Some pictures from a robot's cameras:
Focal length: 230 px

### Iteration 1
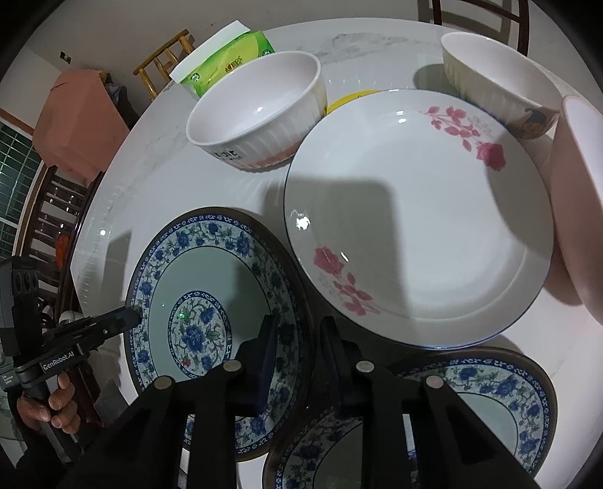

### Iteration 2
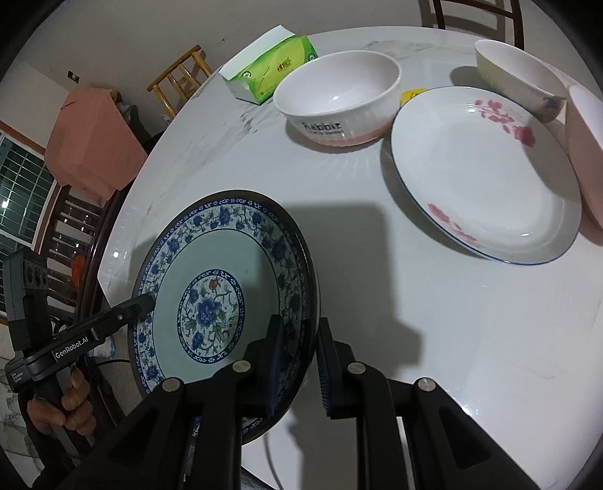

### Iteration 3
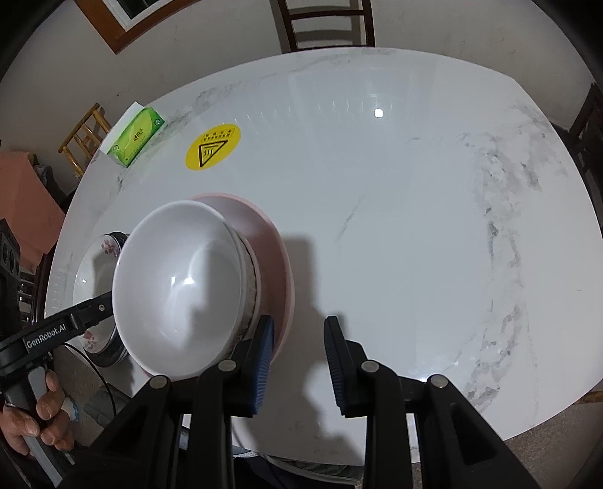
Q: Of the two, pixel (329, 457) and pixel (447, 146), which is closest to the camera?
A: Pixel (329, 457)
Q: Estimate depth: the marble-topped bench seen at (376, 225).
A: 209 millimeters
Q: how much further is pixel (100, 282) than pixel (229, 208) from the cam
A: 124 millimeters
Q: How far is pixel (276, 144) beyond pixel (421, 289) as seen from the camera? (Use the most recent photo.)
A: 89 millimeters
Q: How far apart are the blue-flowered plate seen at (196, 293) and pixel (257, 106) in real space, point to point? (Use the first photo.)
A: 179 millimeters
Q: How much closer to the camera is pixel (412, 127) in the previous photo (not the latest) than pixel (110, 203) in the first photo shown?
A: 174 millimeters
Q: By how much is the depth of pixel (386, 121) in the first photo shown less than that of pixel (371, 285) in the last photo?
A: 57 millimeters
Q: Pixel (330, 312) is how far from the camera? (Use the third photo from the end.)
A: 134 millimeters
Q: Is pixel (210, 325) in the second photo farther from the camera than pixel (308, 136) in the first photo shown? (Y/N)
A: Y
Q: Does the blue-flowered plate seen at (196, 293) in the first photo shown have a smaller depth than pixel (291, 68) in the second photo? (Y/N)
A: Y
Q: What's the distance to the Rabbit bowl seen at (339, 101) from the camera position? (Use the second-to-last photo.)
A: 202 millimeters
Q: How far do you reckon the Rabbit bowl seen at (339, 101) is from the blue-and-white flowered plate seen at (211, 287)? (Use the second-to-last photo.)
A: 223 millimeters
